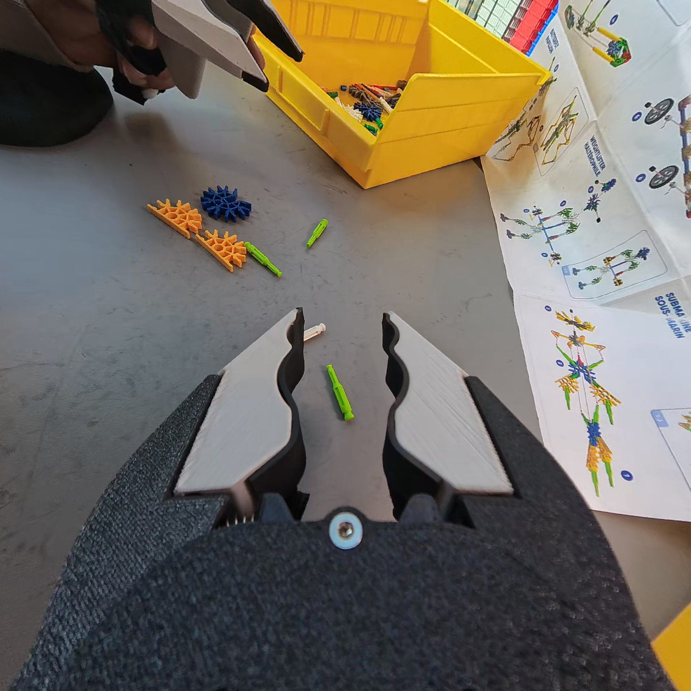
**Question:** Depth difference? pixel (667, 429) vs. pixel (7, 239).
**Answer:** 3.5 cm

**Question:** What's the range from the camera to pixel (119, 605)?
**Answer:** 4.4 cm

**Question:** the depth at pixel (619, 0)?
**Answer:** 27.6 cm

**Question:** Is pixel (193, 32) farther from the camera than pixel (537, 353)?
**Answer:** No

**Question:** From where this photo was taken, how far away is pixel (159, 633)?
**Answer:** 4.1 cm

